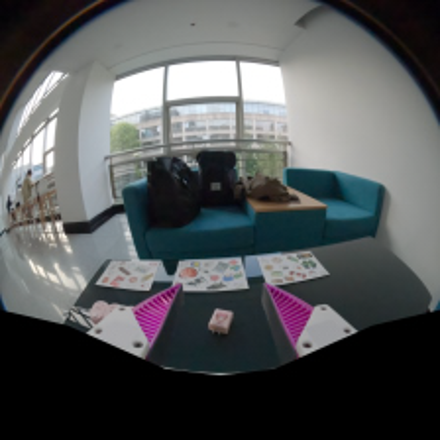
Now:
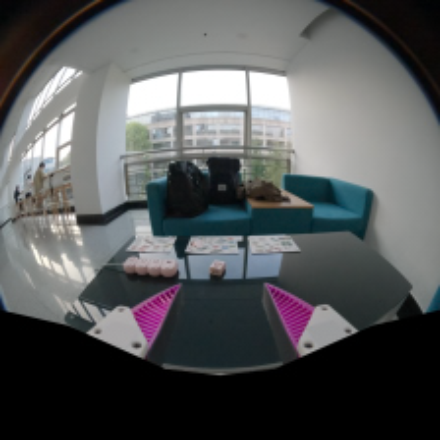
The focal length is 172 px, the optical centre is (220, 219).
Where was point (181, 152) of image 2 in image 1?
[169, 148]
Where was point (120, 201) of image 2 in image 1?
[107, 205]
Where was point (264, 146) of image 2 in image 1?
[256, 139]
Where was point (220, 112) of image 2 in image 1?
[210, 106]
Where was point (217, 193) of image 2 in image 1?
[210, 194]
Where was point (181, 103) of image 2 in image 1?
[168, 97]
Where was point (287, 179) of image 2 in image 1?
[289, 174]
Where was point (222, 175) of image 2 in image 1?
[216, 172]
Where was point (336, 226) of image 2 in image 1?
[350, 228]
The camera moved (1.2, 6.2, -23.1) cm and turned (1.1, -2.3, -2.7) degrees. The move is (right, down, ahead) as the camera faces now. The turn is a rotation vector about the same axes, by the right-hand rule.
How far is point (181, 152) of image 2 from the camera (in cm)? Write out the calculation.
Match in image 1: (169, 148)
Lens distortion: too large to triangulate
Estimated depth ≈ 292.5 cm
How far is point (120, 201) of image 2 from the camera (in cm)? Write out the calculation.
Match in image 1: (107, 205)
Lens distortion: too large to triangulate
Estimated depth ≈ 286.4 cm
